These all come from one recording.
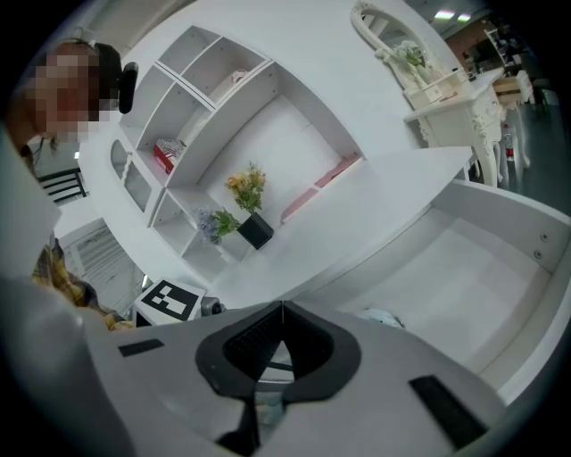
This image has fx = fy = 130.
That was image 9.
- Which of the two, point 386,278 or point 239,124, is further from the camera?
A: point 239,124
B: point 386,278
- A: point 239,124
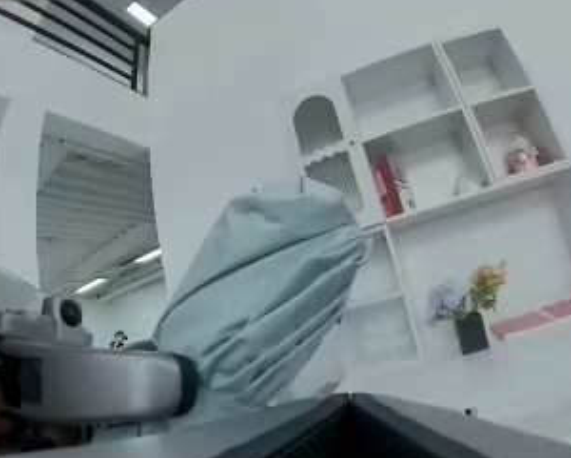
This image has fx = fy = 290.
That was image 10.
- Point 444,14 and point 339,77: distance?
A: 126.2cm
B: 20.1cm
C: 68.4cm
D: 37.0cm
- C: 68.4cm
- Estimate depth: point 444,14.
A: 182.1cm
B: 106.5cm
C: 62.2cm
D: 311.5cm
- B: 106.5cm
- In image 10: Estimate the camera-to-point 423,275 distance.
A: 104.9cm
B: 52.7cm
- A: 104.9cm
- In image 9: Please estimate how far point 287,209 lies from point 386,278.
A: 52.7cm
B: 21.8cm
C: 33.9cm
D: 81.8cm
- A: 52.7cm
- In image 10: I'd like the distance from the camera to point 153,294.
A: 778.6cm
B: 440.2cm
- B: 440.2cm
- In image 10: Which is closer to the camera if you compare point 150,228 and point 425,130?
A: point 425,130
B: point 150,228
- A: point 425,130
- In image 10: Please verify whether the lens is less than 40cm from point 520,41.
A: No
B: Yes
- A: No
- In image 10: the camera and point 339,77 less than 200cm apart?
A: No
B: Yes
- B: Yes
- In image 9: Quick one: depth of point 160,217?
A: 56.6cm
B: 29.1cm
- A: 56.6cm
